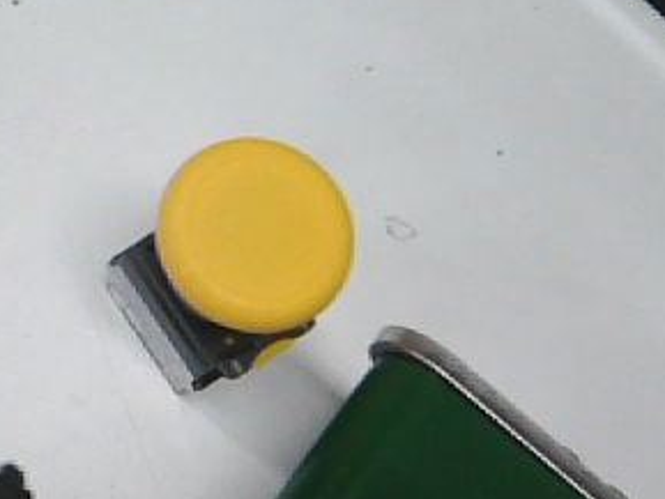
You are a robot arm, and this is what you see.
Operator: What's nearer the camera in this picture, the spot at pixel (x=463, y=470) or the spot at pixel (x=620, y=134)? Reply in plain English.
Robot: The spot at pixel (x=463, y=470) is in front.
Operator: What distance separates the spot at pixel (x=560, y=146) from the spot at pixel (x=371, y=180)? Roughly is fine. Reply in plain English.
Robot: I'd say 6 cm.
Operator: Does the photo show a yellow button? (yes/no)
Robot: Yes.
